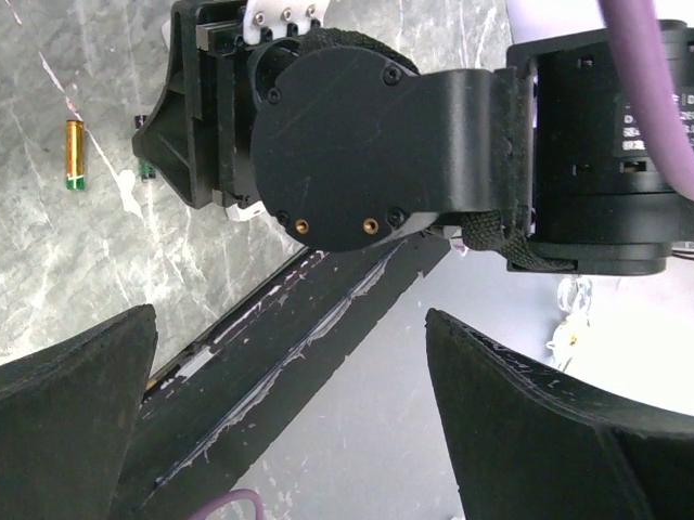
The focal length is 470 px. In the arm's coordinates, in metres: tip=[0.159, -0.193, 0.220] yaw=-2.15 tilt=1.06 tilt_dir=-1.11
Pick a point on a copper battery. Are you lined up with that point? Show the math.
Copper battery: at (74, 125)
Going straight down, the gripper lands at: (85, 277)
Error right in the picture ≈ -0.010 m
Error up in the picture ≈ 0.095 m
Picture right, in the arm's axes = (cos(yaw), sin(yaw)) = (cos(-2.15), sin(-2.15)) = (-0.547, -0.837)
Picture up, in the arm's axes = (-sin(yaw), cos(yaw)) = (0.837, -0.547)
Move = error right × picture right + error up × picture up = -0.010 × (-0.547, -0.837) + 0.095 × (0.837, -0.547) = (0.085, -0.044) m
Target = tip + move = (0.159, -0.193) + (0.085, -0.044) = (0.244, -0.237) m
Length of the move = √(0.085² + (-0.044)²) = 0.096 m
Lined up (within 0.02 m)? 0.096 ≥ 0.02, so no
